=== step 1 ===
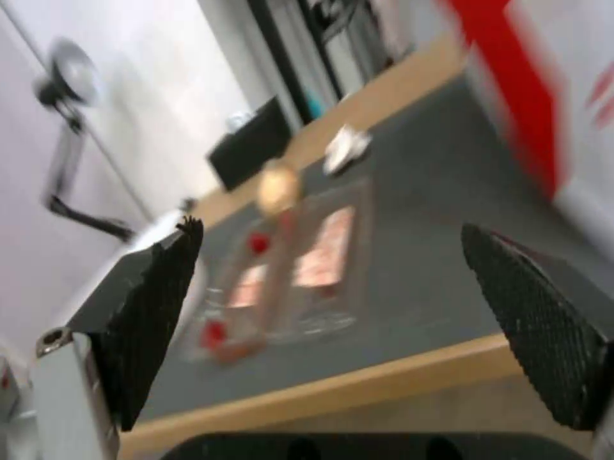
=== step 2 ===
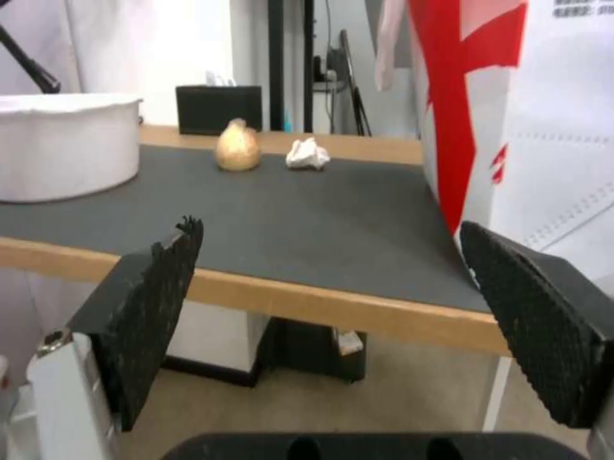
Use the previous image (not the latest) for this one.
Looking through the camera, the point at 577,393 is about 7.3 centimetres away.
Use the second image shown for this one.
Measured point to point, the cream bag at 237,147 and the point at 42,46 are 89.7 centimetres apart.
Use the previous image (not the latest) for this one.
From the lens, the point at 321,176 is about 55.1 centimetres away.
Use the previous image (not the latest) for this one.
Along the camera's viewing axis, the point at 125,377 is 7.6 centimetres out.
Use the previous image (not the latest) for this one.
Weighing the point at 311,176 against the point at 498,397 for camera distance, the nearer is the point at 498,397.
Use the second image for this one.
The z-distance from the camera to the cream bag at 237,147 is 53.7 centimetres.
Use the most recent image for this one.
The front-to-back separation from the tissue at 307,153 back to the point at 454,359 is 84.9 centimetres.
